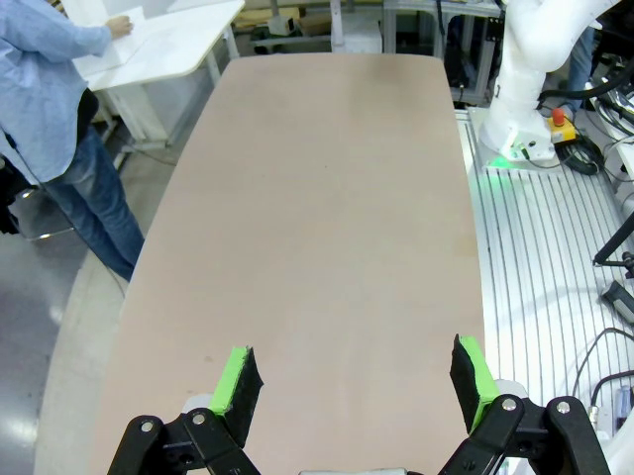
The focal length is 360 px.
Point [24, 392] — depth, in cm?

132.0 centimetres.

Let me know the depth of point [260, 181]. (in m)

0.680 metres.

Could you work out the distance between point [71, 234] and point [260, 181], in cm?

185.2 centimetres.

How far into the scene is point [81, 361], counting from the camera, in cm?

141.2 centimetres.

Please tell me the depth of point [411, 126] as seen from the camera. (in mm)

725 millimetres.

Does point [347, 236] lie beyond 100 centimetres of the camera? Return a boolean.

False

